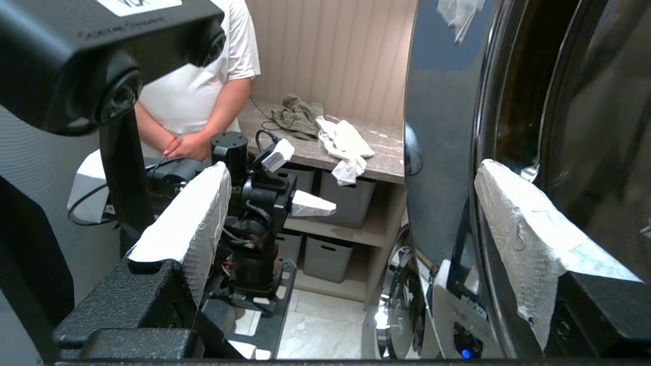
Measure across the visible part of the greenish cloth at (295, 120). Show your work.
Real size ≈ 15.5 cm
Edges: (291, 133), (302, 101)
Size in the image = √((302 − 291)² + (133 − 101)²) = 34 px
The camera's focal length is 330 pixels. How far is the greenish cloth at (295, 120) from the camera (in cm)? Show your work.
Distance from the camera = focal length × real size ÷ size in the image = 330 × 15.5 ÷ 34 = 150.4 cm
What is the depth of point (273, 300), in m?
0.63
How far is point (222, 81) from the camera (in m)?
1.10
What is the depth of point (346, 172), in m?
1.25
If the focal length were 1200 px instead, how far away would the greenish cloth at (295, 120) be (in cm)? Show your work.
Distance from the camera = focal length × real size ÷ size in the image = 1200 × 15.5 ÷ 34 = 547.1 cm
